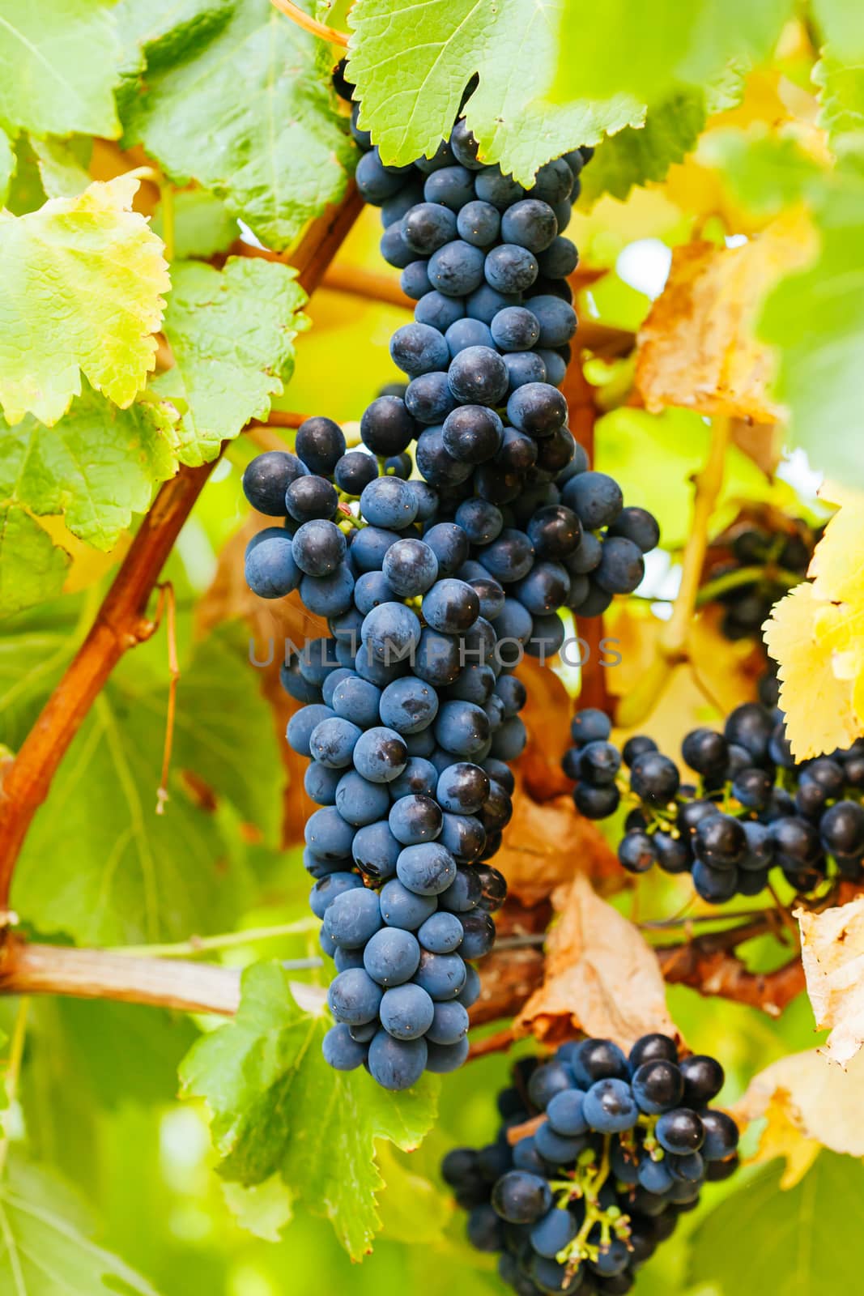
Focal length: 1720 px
* **camera-nearest of the bunch of grapes at pixel (x=438, y=595) and the yellow leaf at pixel (x=719, y=324):** bunch of grapes
* **spatial distance the bunch of grapes at pixel (x=438, y=595) to the grape leaf at pixel (x=121, y=827) (centimeters):** 19.0
* **far object the surface at (x=135, y=792) vs the surface at (x=499, y=334):** surface at (x=135, y=792)
* **range the surface at (x=499, y=334) to the yellow leaf at pixel (x=719, y=324) (centimeters):** 9.6
* **less depth (the surface at (x=674, y=511) vs the grape leaf at pixel (x=121, y=827)):** grape leaf at pixel (x=121, y=827)
